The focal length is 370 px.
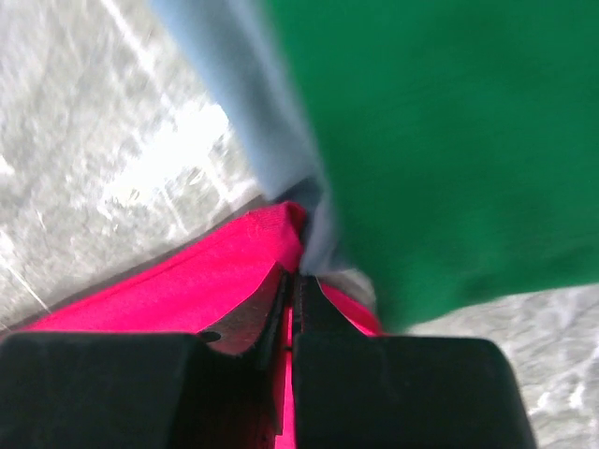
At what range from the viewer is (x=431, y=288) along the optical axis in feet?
0.244

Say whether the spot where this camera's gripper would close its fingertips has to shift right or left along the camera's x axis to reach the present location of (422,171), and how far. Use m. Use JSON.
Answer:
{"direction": "right", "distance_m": 0.022}

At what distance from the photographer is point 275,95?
118 mm

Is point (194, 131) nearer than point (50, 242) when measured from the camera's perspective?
Yes

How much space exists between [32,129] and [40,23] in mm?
39

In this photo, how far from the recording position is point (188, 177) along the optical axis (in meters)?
0.142

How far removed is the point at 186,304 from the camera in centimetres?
16.9

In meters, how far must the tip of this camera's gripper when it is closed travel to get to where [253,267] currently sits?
0.018

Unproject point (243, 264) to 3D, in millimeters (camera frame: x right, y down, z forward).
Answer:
(-26, 17, 154)

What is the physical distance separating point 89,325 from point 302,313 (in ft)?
0.474

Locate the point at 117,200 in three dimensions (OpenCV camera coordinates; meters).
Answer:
(-0.078, -0.009, 0.150)

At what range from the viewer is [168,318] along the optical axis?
0.175m

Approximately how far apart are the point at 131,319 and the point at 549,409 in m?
0.220

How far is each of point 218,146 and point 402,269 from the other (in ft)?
0.302

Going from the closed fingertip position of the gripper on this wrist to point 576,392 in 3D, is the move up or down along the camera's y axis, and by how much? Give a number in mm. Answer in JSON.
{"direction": "down", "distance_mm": 68}

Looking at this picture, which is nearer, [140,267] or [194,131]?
[194,131]

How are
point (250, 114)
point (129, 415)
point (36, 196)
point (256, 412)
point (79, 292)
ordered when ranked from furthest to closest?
point (79, 292), point (36, 196), point (250, 114), point (256, 412), point (129, 415)

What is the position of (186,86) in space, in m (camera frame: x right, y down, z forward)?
(-0.041, -0.047, 0.126)

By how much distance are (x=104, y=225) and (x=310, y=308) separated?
4.34 inches

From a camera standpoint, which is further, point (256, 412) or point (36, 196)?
point (36, 196)

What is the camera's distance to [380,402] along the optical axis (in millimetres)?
30

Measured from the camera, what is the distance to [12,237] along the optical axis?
0.164 meters

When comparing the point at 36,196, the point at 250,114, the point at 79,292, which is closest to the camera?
the point at 250,114

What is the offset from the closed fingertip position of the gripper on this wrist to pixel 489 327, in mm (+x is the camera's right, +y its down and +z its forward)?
(89, 30, 19)

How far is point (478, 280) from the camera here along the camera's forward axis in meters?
0.075

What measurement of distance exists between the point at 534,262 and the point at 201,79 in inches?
4.34

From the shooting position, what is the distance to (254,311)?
91 mm
